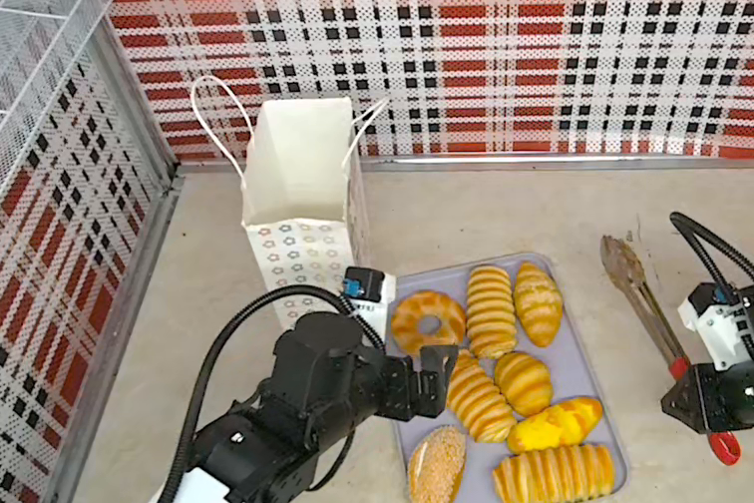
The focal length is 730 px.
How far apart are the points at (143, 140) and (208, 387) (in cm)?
70.1
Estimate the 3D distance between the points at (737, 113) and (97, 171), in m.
1.009
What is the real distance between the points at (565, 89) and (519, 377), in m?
0.502
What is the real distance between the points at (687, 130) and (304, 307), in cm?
71.8
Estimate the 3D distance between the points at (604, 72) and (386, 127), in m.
0.376
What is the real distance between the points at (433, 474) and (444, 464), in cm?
1.7
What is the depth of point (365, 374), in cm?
68.0
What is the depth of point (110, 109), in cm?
111.5
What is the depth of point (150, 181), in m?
1.247
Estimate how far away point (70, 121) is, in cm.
101.3
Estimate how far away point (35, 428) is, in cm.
92.2
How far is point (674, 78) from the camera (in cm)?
117.4
